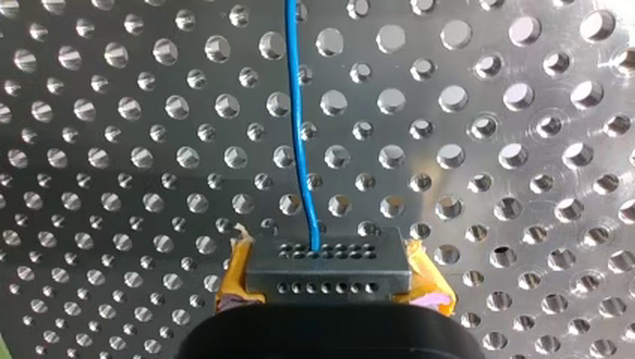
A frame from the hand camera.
- i need the depth for the point at (511, 247)
A. 0.237 meters B. 0.168 meters
- B
- i need the depth for the perforated table located at (113, 150)
A. 0.184 meters B. 0.077 meters C. 0.286 meters D. 0.119 meters
- A
- i need the depth for the point at (77, 292)
A. 0.222 meters B. 0.413 meters
- A
- i need the depth for the point at (382, 124)
A. 0.158 meters B. 0.562 meters C. 0.298 meters D. 0.084 meters
- A
- i need the depth for the point at (442, 210)
A. 0.352 meters B. 0.168 meters C. 0.080 meters
- B
- i need the depth for the point at (592, 20)
A. 0.133 meters B. 0.094 meters
- A
